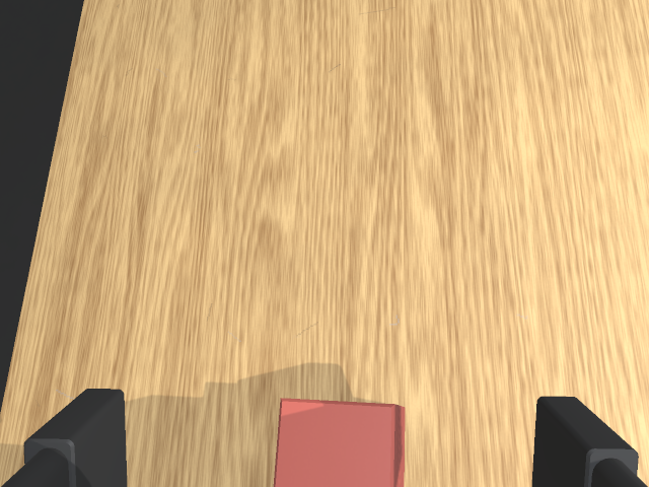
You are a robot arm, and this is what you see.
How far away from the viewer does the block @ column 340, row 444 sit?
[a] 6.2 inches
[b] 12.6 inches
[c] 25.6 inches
a
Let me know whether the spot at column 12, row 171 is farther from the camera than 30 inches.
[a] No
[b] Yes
b
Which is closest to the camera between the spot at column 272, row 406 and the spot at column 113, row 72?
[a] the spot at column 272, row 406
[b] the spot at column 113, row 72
a
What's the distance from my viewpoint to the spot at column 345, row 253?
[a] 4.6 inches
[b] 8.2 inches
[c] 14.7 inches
b
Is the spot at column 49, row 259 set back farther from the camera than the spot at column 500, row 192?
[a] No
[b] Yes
b
